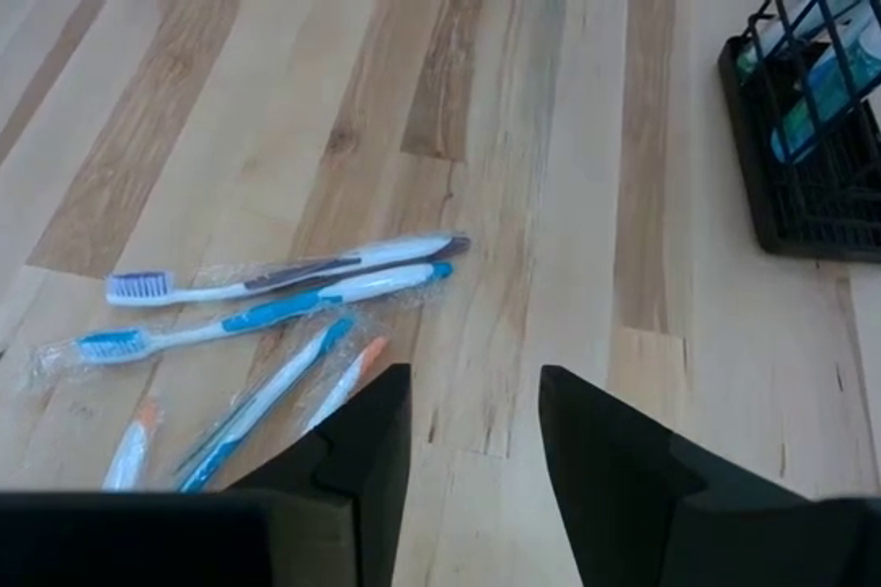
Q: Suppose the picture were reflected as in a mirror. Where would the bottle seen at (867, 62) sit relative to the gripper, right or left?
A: left
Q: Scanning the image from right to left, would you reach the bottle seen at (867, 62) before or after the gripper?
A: before
